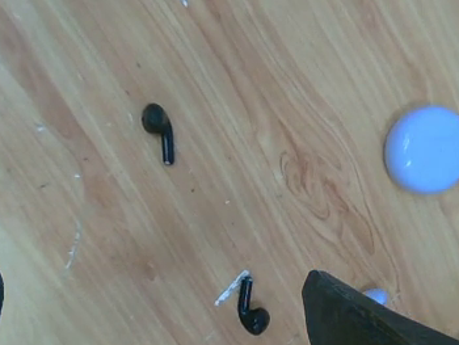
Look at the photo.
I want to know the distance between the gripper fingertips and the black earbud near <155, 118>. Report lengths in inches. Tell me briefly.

Distance from the fingertips to the black earbud near <155, 118>: 5.2in.

